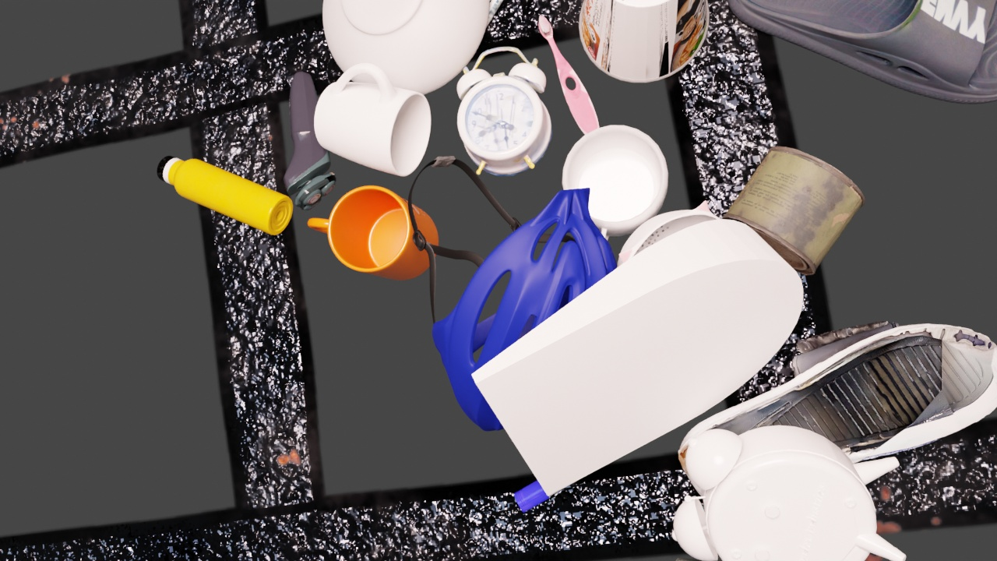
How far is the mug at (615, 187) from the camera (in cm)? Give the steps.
Edges: (583, 135), (653, 215)
Real size ≈ 9.7 cm
Size in the image = √((653 - 583)² + (215 - 135)²) = 106 px
Focal length ≈ 710 px
Depth = focal length · real size / size in the image = 710 · 9.7 / 106 = 65.0 cm
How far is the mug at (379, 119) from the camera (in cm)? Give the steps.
Edges: (319, 95), (427, 146)
Real size ≈ 11.4 cm
Size in the image = √((427 - 319)² + (146 - 95)²) = 119 px
Depth = focal length · real size / size in the image = 710 · 11.4 / 119 = 68.0 cm
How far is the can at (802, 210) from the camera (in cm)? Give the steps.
Edges: (752, 175), (840, 235)
Real size ≈ 9.1 cm
Size in the image = √((840 - 752)² + (235 - 175)²) = 107 px
Depth = focal length · real size / size in the image = 710 · 9.1 / 107 = 60.4 cm
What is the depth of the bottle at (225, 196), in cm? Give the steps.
Edges: (158, 165), (290, 220)
Real size ≈ 14.8 cm
Size in the image = √((290 - 158)² + (220 - 165)²) = 143 px
Depth = focal length · real size / size in the image = 710 · 14.8 / 143 = 73.5 cm
